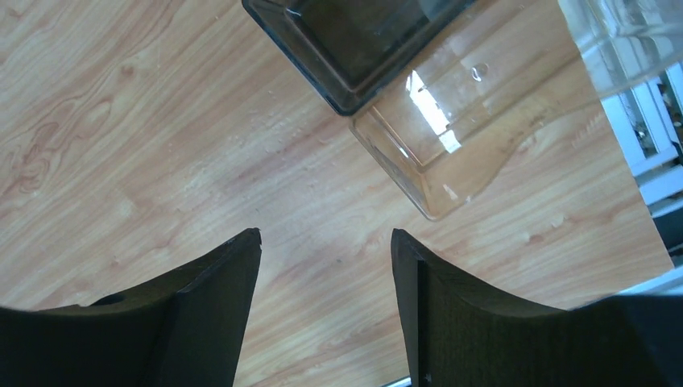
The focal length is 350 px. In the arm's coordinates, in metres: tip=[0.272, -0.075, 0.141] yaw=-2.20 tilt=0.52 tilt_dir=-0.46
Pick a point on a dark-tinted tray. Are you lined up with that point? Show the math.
Dark-tinted tray: pixel (355, 48)
Where the gripper would land: (346, 160)
Offset right in the image ≈ 0.006 m
Offset up in the image ≈ 0.079 m
Image right, in the arm's axes = (cos(yaw), sin(yaw)) = (cos(-2.20), sin(-2.20)) = (-0.589, -0.808)
Image up, in the arm's axes = (-sin(yaw), cos(yaw)) = (0.808, -0.589)
Move = offset right × image right + offset up × image up = 0.006 × (-0.589, -0.808) + 0.079 × (0.808, -0.589) = (0.060, -0.051) m
Goal = tip + move = (0.272, -0.075) + (0.060, -0.051) = (0.332, -0.126) m
Distance to move = √(0.060² + (-0.051)²) = 0.079 m
Lined up (within 0.02 m)? 0.079 ≥ 0.02, so no
